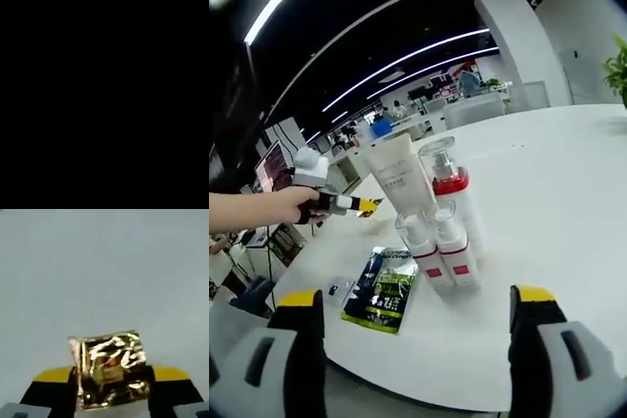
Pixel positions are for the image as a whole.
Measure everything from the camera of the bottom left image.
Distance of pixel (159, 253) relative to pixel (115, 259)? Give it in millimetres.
Around 99 millimeters.
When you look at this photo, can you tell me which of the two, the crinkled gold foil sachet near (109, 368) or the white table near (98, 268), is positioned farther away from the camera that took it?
the white table
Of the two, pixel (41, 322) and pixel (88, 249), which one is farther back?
Pixel (88, 249), it's more distant.
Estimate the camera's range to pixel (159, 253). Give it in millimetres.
About 317 millimeters.
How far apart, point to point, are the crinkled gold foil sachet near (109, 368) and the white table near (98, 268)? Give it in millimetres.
Just about 201 millimeters.
